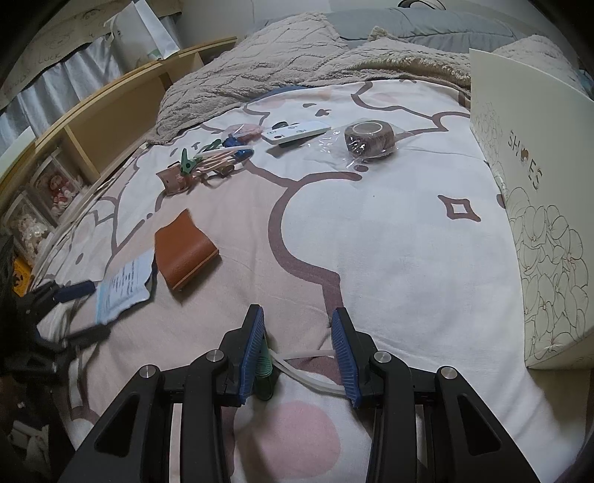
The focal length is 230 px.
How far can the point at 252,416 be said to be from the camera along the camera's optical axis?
90mm

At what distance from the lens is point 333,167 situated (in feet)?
0.657

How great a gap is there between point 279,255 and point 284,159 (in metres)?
0.136

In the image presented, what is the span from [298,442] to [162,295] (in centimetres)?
14.4

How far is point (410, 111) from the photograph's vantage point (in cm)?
24.4

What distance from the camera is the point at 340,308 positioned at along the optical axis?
11.0cm

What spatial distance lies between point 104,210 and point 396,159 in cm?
49.1

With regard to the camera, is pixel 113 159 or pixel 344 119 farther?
pixel 113 159

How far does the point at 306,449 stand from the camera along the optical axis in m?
0.075

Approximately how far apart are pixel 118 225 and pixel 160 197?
0.085m

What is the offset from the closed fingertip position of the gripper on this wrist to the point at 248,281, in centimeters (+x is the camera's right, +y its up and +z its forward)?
(-3.4, 2.0, 1.6)

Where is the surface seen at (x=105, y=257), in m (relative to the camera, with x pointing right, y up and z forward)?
(-0.265, -0.003, 0.231)

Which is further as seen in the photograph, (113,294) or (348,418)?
(113,294)

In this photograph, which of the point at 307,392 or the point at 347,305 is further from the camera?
the point at 347,305

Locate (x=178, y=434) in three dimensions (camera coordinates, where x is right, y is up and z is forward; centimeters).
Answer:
(-6.8, -10.1, 8.6)

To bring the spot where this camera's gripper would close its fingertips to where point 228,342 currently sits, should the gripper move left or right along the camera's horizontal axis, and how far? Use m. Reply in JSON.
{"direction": "left", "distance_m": 0.030}

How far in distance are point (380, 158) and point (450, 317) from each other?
15.6cm

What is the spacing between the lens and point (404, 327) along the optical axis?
99 millimetres

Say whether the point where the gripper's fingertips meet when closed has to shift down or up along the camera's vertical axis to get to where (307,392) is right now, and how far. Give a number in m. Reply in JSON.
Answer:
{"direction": "down", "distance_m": 0.027}

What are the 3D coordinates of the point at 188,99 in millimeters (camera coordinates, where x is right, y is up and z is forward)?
(-298, 423, 461)

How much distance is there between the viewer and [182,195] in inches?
10.46

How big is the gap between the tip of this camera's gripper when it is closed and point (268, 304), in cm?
2.1

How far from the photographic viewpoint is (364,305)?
0.113m

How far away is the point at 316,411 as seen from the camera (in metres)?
0.086

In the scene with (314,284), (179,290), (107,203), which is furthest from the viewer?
(107,203)

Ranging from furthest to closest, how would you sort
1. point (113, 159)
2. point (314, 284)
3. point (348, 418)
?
point (113, 159) → point (314, 284) → point (348, 418)

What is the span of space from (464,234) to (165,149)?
0.575 metres
